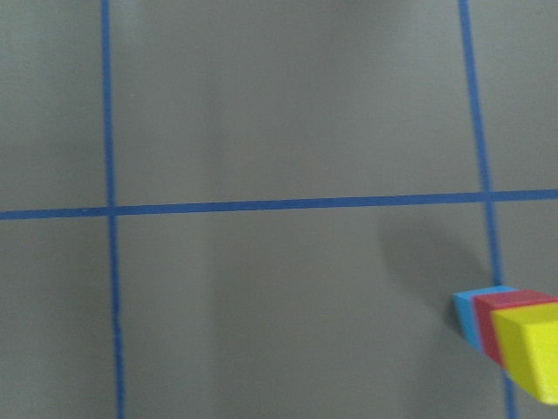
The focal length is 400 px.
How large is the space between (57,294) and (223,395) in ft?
0.698

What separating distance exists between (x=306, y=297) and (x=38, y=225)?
0.310 meters

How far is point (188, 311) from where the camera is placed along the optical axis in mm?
423

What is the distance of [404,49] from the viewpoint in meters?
0.410

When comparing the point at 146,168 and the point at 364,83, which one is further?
the point at 146,168

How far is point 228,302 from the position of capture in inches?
16.45

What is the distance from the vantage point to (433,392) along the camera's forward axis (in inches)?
15.10

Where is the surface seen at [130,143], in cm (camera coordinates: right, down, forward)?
(-16.4, -7.5, 44.7)

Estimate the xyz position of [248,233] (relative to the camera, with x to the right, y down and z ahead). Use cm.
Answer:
(-3.1, 2.3, 41.9)

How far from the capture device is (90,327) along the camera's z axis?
1.430ft

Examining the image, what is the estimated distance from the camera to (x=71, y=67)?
0.461 meters

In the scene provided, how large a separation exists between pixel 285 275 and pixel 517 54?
0.316 m

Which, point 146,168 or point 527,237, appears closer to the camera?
point 527,237

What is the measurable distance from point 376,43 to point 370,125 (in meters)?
0.085

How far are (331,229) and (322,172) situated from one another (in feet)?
0.193

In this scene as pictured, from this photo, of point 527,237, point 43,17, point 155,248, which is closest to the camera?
point 527,237

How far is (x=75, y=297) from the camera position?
17.37 inches

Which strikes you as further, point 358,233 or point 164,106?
point 164,106

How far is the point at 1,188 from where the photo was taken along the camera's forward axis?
46.4 centimetres

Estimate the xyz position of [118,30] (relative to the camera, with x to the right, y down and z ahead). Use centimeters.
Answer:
(-18.0, -20.3, 45.2)

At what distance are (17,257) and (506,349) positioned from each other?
19.34 inches

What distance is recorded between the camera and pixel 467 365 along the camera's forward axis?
381 mm

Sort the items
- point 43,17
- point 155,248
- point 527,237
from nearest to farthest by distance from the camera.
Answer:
point 527,237 < point 155,248 < point 43,17
